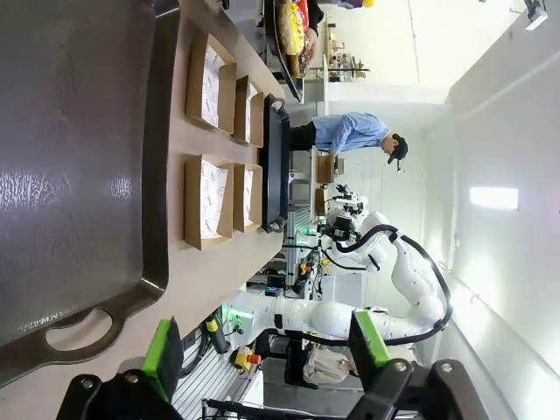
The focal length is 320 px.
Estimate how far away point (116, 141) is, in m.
0.298
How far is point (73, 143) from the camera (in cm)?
23.7
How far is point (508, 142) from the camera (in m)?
2.334
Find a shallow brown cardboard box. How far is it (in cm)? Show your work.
Pixel: (255, 212)
Edges: (248, 164), (248, 230)
Size in pixels = 230 - 164 = 66 px
True size ≈ 15.3 cm
Depth = focal length * true size / size in pixels = 320 * 15.3 / 66 = 74.2 cm
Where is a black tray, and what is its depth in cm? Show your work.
Pixel: (273, 157)
Edges: (274, 97), (274, 231)
Size in pixels = 231 - 97 = 134 px
True size ≈ 40.9 cm
Depth = focal length * true size / size in pixels = 320 * 40.9 / 134 = 97.7 cm
